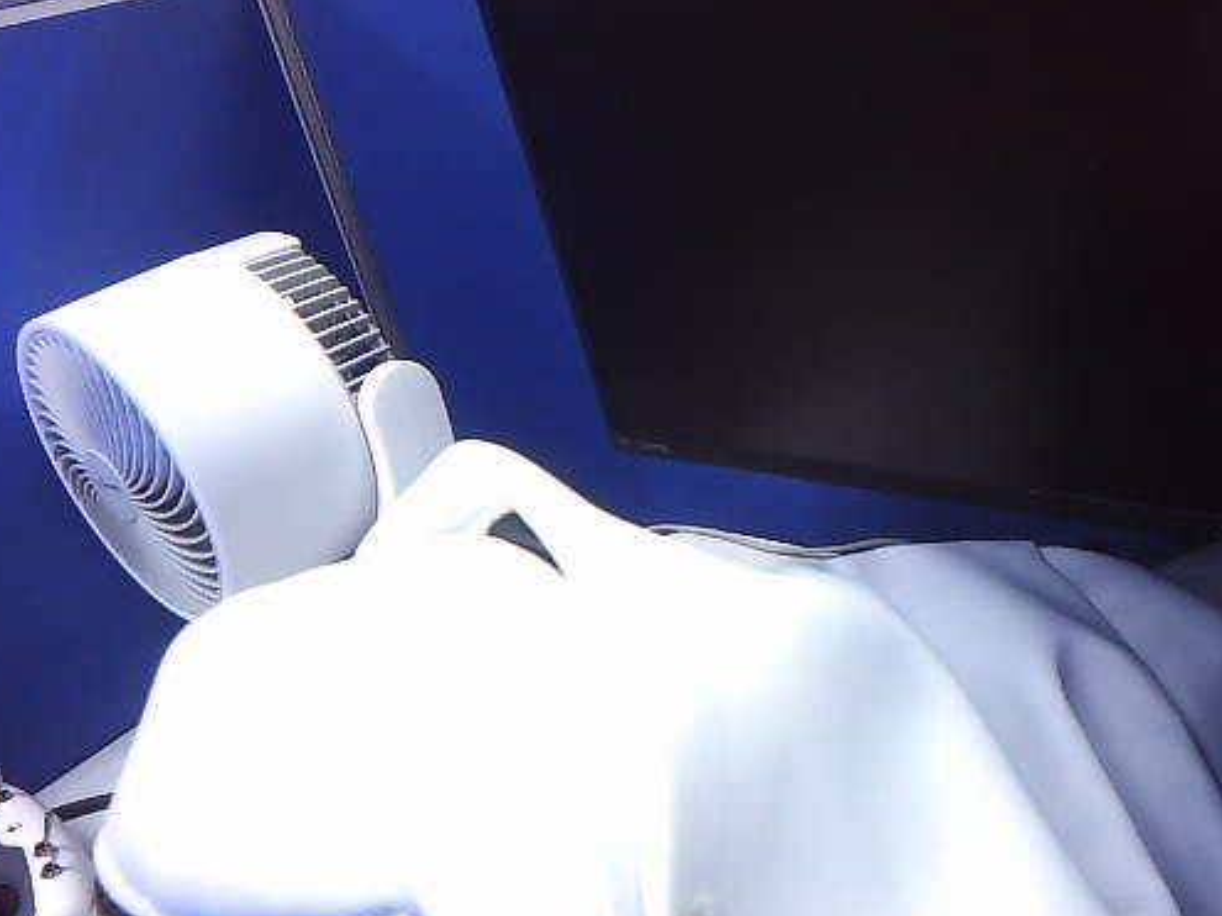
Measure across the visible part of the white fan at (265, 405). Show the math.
Real span: about 24.2 cm
Endpoints: (64, 486), (392, 355)
Span in pixels = sqrt((392 - 64)^2 + (486 - 355)^2) = 353 px
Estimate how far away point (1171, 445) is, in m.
0.408
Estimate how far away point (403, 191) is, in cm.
94.1
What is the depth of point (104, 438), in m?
0.698
